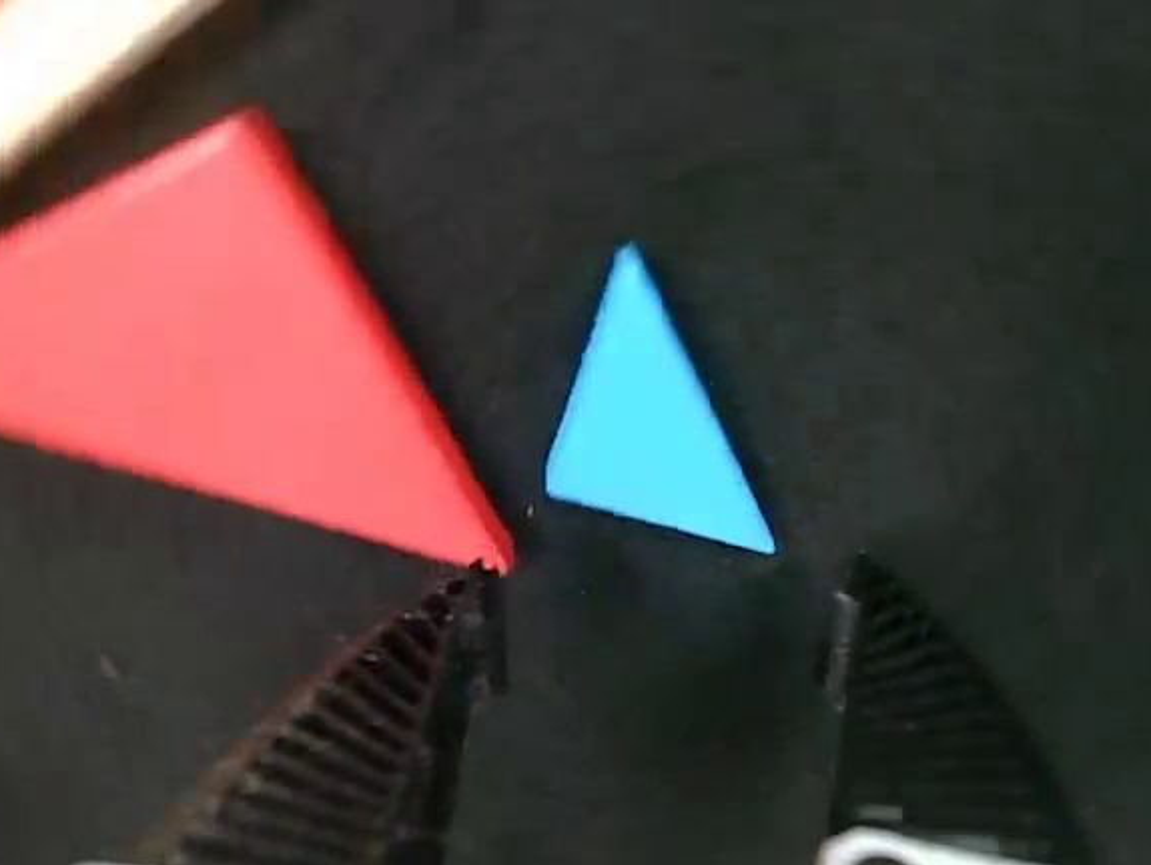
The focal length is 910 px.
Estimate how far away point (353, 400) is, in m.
0.127
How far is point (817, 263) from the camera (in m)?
0.126
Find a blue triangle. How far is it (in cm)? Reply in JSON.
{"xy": [646, 430], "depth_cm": 13.0}
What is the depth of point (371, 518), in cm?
13.6
